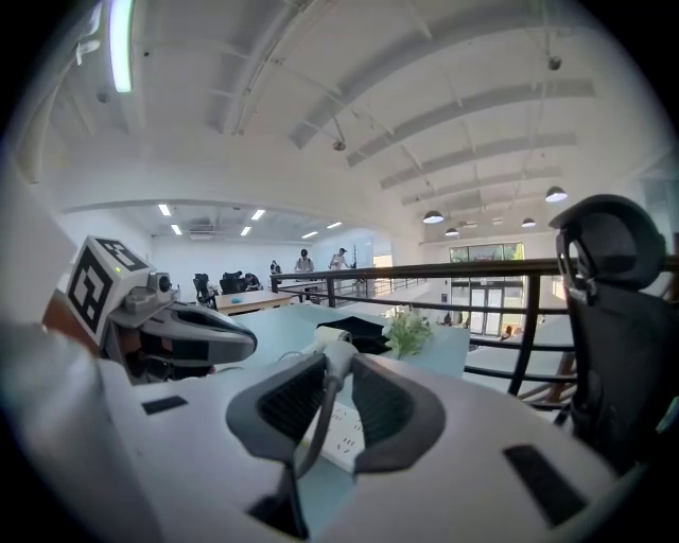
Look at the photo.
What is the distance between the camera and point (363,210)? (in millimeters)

4104

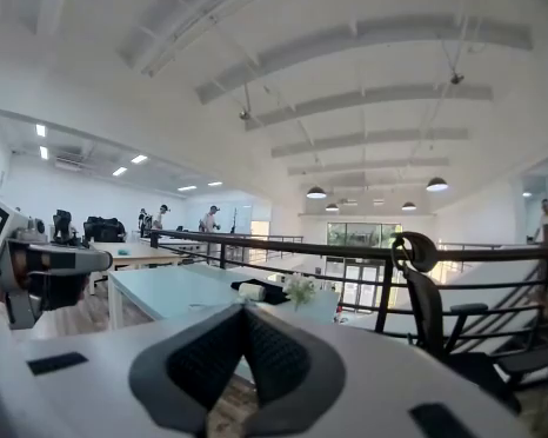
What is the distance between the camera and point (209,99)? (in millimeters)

2809

